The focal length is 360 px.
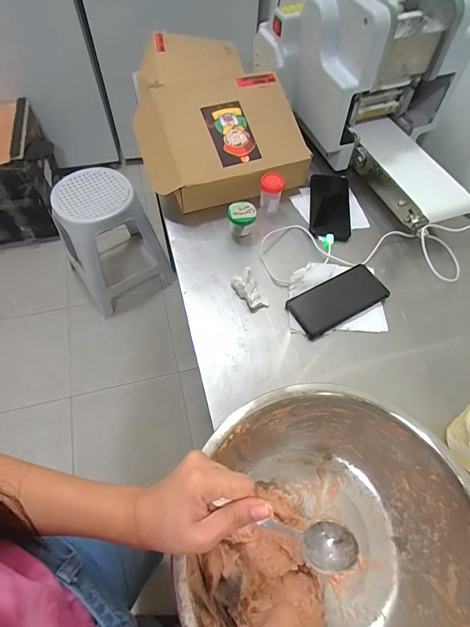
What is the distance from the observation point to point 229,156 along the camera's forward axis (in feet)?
2.100

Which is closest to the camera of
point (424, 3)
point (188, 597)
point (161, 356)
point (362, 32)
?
point (188, 597)

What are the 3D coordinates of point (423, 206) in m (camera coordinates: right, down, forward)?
(0.319, -0.181, 0.604)

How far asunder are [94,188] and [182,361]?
69.1cm

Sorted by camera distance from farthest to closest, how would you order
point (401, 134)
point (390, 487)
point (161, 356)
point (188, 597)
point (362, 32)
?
point (161, 356)
point (401, 134)
point (362, 32)
point (390, 487)
point (188, 597)

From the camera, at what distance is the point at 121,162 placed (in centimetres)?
181.7

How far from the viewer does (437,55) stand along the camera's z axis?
1.960ft

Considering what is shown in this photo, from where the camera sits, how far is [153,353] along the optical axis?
1.382m

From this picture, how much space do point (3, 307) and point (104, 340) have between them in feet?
1.496

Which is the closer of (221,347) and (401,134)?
(221,347)

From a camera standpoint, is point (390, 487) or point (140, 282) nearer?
point (390, 487)

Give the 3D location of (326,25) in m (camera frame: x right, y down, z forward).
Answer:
(0.149, -0.467, 0.582)

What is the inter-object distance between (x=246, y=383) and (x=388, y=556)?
0.266m

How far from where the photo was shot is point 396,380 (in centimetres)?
55.6

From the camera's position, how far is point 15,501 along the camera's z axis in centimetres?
26.5

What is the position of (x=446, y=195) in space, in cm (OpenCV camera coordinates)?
(36.6, -20.5, 62.0)

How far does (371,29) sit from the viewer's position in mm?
523

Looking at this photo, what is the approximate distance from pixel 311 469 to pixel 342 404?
0.121 m

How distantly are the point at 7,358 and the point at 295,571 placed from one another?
1.378m

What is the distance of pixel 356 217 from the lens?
2.249 ft

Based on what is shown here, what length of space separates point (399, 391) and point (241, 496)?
1.200 feet

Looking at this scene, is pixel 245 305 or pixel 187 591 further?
pixel 245 305

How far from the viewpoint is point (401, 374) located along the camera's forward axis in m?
0.559
